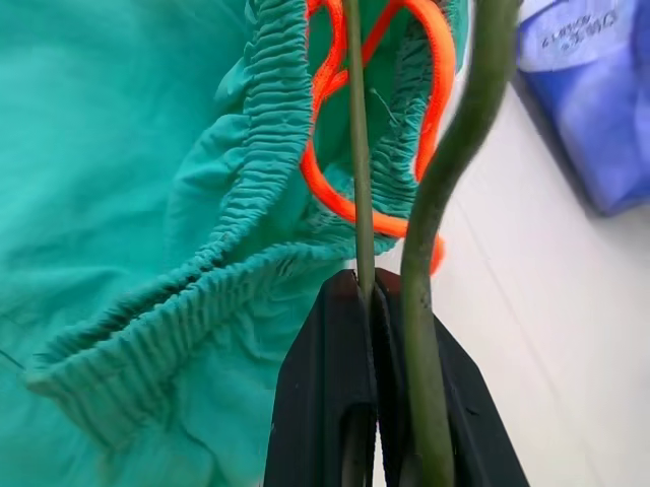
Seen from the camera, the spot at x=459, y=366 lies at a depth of 6.7 cm.
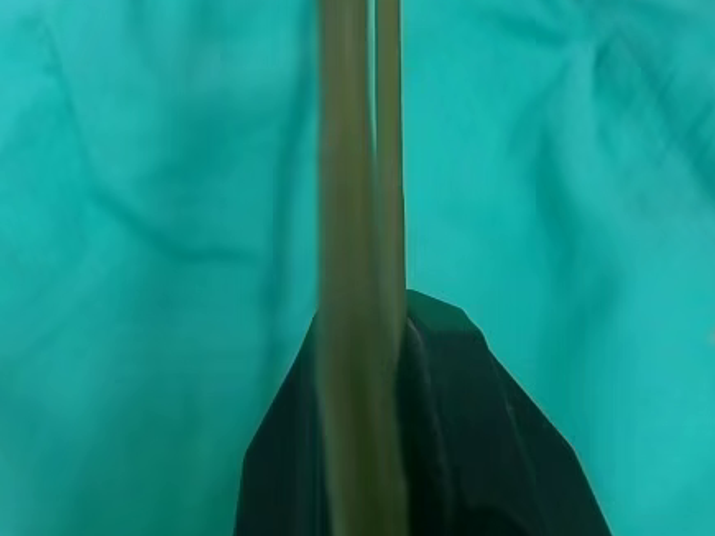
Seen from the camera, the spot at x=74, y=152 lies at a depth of 16.2 cm.
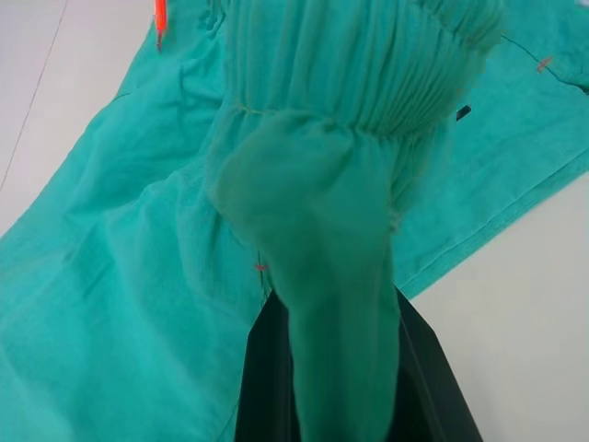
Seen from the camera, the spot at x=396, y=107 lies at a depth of 7.3 cm.
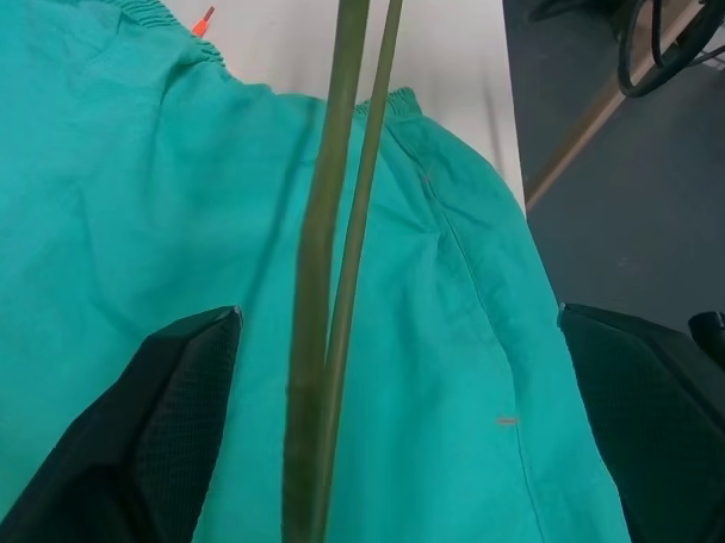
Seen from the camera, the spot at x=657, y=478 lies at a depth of 7.0 cm.
